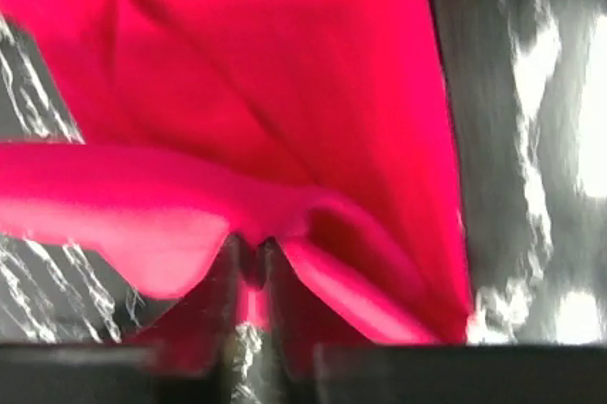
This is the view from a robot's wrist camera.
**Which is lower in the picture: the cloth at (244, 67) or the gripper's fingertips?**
the gripper's fingertips

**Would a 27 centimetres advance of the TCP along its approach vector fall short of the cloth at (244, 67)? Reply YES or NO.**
NO

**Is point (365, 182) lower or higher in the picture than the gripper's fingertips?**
higher

